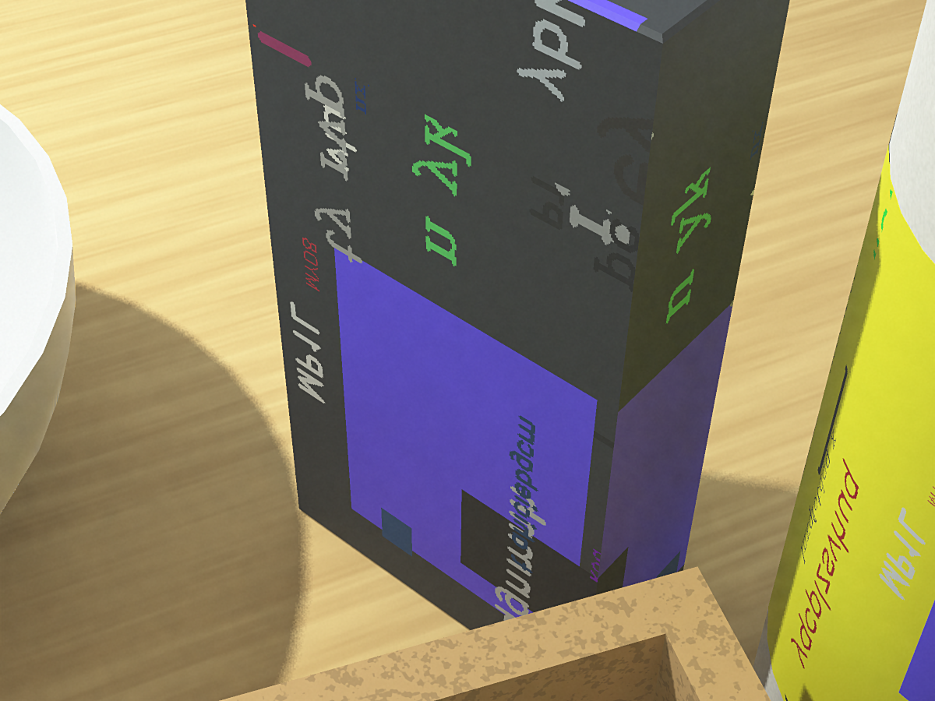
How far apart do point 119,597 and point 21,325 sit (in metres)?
0.07

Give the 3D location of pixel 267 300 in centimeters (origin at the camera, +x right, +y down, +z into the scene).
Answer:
(-5.5, -1.4, 42.3)

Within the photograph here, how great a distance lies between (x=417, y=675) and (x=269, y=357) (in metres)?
0.17

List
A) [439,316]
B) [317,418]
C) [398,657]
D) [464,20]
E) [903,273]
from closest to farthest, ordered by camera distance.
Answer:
[903,273] → [464,20] → [398,657] → [439,316] → [317,418]

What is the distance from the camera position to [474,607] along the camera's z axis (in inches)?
13.37

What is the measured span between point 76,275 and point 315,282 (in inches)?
5.71

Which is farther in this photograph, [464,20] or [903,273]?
[464,20]

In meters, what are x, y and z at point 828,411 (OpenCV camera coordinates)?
(0.059, 0.010, 0.252)

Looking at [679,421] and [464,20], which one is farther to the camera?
[679,421]

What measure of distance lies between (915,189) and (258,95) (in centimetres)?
12.7

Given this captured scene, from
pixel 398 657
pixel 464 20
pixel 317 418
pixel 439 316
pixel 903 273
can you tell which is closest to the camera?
pixel 903 273

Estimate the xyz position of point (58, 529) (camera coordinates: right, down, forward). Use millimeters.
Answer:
(-97, 43, 367)

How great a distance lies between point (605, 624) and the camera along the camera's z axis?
0.854ft

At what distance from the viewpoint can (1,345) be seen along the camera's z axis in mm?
373

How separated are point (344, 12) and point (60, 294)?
9.8 centimetres

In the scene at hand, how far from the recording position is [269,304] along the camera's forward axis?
0.42 metres

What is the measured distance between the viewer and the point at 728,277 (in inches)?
10.89

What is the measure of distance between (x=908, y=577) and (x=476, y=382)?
0.293ft

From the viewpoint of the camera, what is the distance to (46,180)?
340 mm

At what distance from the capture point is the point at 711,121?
237mm

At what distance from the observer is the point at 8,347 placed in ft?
1.21

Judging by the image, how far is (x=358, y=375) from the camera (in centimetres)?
31.7

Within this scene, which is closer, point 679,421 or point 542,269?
point 542,269
